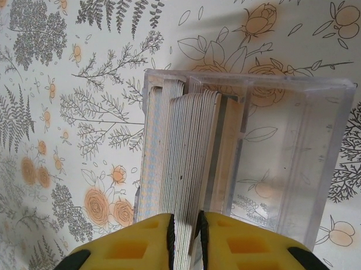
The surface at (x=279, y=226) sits fourteen centimetres from the camera.
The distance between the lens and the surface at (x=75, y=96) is twenty-four centimetres.
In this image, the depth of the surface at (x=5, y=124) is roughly thirty-four centimetres.
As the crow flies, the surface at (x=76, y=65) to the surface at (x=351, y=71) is twenty-four centimetres.
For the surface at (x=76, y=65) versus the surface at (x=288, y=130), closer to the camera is the surface at (x=288, y=130).
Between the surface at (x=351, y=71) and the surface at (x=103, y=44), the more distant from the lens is the surface at (x=103, y=44).
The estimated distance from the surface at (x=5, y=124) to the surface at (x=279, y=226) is thirty-nine centimetres.
